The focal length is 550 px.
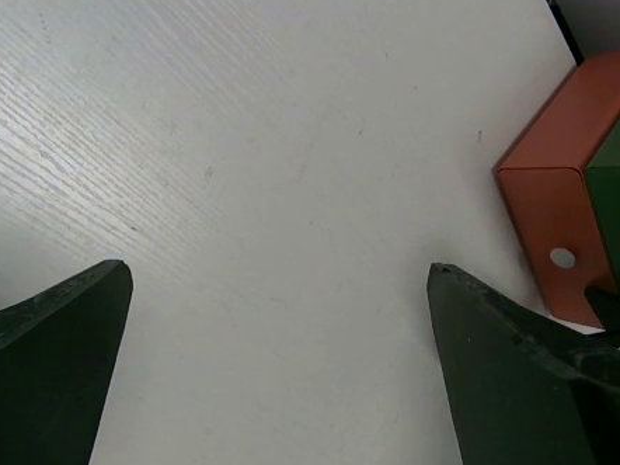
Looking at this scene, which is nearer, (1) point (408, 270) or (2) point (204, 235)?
(2) point (204, 235)

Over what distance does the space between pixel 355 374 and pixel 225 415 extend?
105 mm

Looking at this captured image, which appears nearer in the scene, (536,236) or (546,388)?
(546,388)

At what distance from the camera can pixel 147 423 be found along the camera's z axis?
289mm

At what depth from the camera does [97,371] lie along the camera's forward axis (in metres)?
0.129

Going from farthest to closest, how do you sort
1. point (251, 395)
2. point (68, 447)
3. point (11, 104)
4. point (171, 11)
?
point (251, 395), point (171, 11), point (11, 104), point (68, 447)

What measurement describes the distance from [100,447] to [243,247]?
0.414 feet

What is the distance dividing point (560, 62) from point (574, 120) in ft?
0.326

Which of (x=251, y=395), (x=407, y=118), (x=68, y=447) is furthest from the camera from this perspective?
(x=407, y=118)

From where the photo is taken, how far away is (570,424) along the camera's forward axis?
0.074 metres

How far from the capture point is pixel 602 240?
44.5cm

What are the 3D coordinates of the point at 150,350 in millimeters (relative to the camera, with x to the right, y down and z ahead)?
(-83, 61, 287)

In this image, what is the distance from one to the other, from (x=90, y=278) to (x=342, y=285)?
0.837ft

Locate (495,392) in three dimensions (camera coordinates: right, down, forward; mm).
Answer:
(34, 29, 102)

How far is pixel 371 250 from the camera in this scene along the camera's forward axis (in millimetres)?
386

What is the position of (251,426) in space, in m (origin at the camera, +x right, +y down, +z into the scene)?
(-0.035, 0.115, 0.332)

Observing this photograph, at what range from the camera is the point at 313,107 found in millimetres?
344

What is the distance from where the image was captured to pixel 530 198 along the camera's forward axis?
46.3cm

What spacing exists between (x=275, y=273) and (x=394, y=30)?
19.2 centimetres

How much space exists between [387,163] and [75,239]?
21.9 centimetres

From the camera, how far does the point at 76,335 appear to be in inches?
4.59

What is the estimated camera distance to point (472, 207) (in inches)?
18.08

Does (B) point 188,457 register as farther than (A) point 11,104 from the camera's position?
Yes
